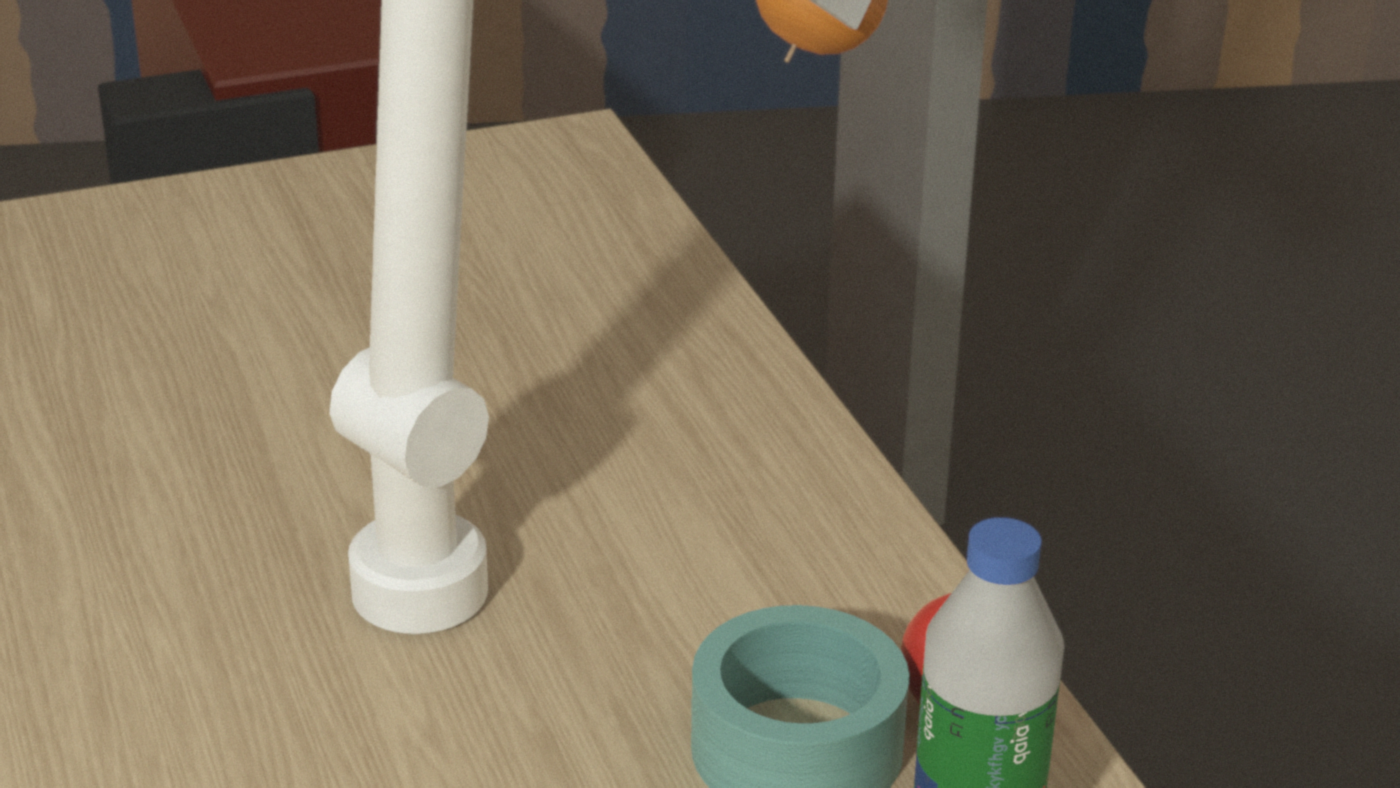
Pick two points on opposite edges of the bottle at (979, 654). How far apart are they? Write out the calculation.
Real size ≈ 5.8 cm
Endpoints: (925, 650), (1061, 661)
Size in the image = √((1061 − 925)² + (661 − 650)²) = 136 px
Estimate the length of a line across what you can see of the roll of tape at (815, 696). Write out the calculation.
Real size ≈ 10.0 cm
Endpoints: (692, 696), (906, 696)
Size in the image = 906 − 692 = 214 px
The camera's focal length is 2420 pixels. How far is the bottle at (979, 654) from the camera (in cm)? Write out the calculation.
Distance from the camera = focal length × real size ÷ size in the image = 2420 × 5.8 ÷ 136 = 103.2 cm
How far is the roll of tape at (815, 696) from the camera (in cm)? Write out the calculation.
Distance from the camera = focal length × real size ÷ size in the image = 2420 × 10.0 ÷ 214 = 113.1 cm
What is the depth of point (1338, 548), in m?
2.71
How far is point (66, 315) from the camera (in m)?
1.50
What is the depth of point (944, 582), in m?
1.28
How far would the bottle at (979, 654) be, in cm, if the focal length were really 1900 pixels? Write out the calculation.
Distance from the camera = focal length × real size ÷ size in the image = 1900 × 5.8 ÷ 136 = 81.0 cm
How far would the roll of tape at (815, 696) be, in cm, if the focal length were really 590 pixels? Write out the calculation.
Distance from the camera = focal length × real size ÷ size in the image = 590 × 10.0 ÷ 214 = 27.6 cm
